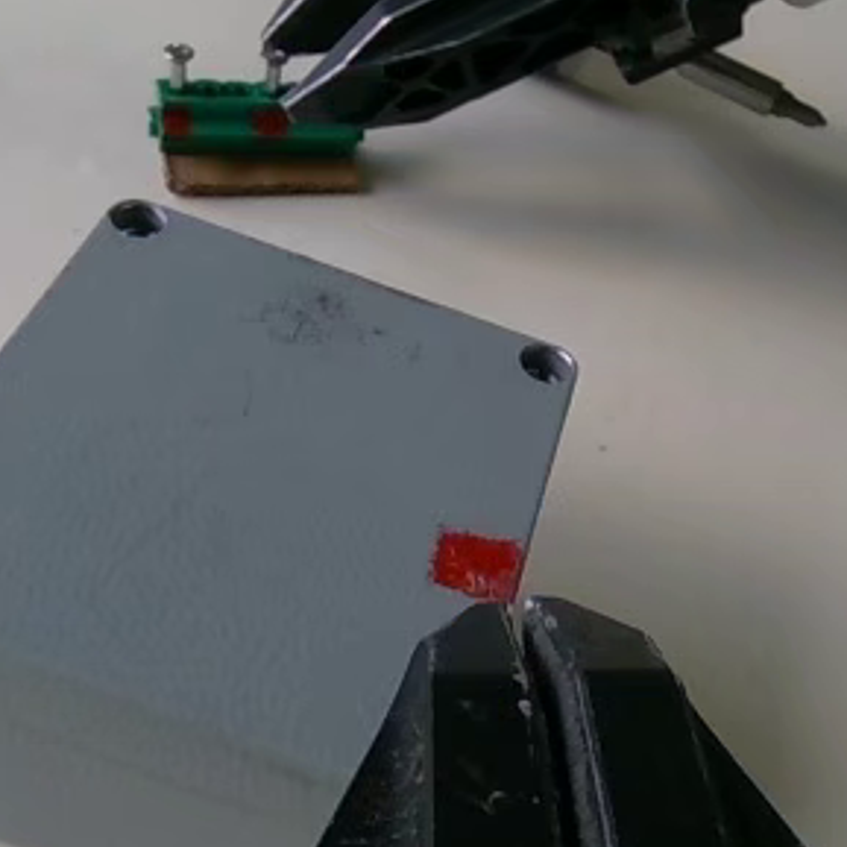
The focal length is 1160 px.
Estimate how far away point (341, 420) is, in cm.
15.0
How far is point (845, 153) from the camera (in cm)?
32.3
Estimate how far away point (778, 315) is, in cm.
27.3
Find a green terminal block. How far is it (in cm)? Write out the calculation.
Position in the image: (212, 115)
Edge pixels: (150, 115), (335, 124)
Size in pixels = √((335 - 150)² + (124 - 115)²) = 185 px
Real size ≈ 4.0 cm
Distance from the camera = focal length · real size / size in pixels = 1160 · 4.0 / 185 = 25.1 cm
